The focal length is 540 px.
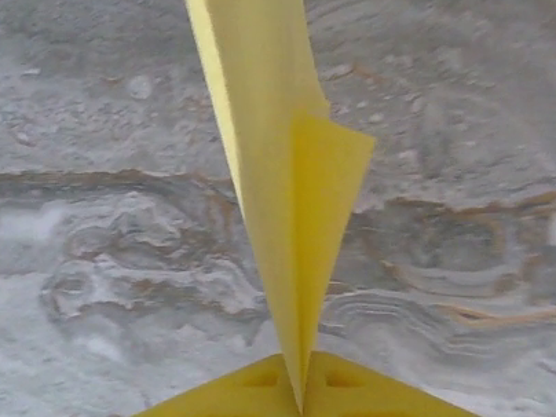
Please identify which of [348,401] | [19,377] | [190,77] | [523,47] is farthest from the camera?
[19,377]

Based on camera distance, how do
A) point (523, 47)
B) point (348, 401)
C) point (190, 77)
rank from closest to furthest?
point (348, 401) → point (523, 47) → point (190, 77)

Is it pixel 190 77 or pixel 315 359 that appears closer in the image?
pixel 315 359

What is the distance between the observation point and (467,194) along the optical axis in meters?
0.199

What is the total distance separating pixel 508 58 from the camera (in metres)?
0.191

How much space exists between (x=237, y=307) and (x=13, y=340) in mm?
112

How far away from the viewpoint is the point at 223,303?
0.228m

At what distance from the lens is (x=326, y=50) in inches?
8.10

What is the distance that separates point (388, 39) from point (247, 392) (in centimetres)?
16.0

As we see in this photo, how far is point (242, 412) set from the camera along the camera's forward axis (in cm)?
7.2

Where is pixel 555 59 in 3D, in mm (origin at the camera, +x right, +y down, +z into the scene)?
(99, -53, 187)

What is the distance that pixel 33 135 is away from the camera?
0.242 m

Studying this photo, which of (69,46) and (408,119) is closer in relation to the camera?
(408,119)

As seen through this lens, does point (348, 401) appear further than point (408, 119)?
No

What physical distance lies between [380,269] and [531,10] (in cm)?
11.0

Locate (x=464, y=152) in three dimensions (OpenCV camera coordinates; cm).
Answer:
(6.9, -2.1, 19.8)

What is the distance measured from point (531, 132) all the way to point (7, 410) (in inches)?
10.25

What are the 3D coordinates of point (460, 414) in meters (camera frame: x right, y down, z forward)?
(0.023, 0.026, 0.069)

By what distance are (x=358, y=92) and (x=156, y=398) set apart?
0.156 meters

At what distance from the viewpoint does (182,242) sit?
22.9 centimetres

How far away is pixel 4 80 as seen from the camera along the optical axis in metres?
0.243

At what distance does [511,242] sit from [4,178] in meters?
0.218

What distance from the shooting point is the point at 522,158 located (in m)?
0.193
